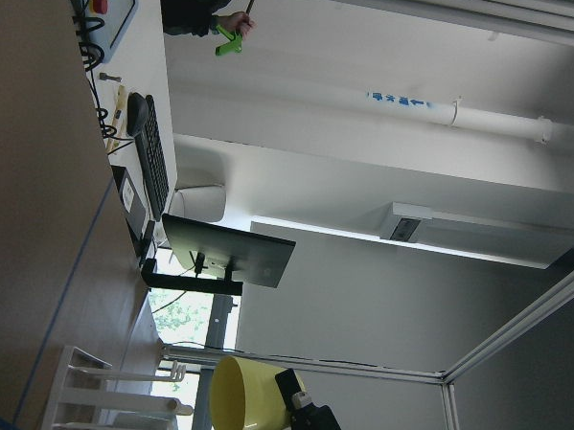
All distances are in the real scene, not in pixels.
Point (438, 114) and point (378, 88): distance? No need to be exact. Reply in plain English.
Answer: They're about 0.4 metres apart.
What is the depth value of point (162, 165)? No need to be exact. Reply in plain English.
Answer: Approximately 1.3 metres.
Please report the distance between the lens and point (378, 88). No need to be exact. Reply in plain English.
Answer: That's 2.6 metres.
